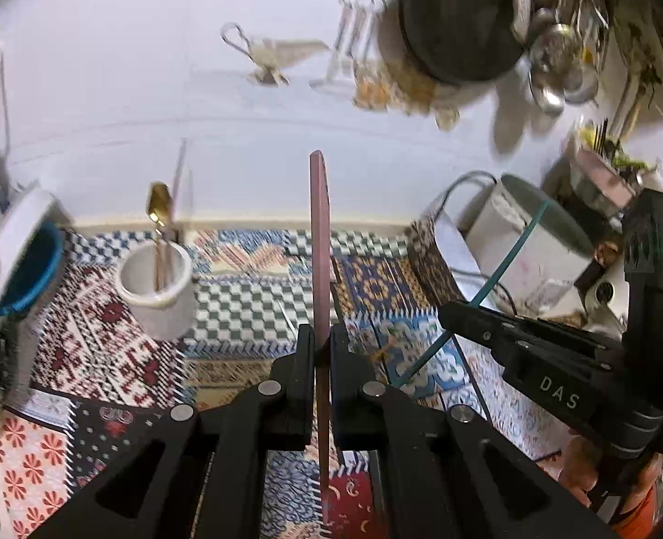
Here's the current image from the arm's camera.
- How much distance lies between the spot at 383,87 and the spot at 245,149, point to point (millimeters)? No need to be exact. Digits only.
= 213
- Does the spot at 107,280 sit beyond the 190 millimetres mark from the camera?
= yes
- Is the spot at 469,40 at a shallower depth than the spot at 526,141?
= yes
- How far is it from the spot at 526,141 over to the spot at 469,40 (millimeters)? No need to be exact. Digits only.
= 330
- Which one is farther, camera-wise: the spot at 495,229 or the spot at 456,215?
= spot at 456,215
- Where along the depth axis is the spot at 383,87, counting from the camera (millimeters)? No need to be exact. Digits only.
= 334
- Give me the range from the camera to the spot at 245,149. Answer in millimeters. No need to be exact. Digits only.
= 358
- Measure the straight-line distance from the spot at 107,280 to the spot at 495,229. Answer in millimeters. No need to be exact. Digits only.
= 640
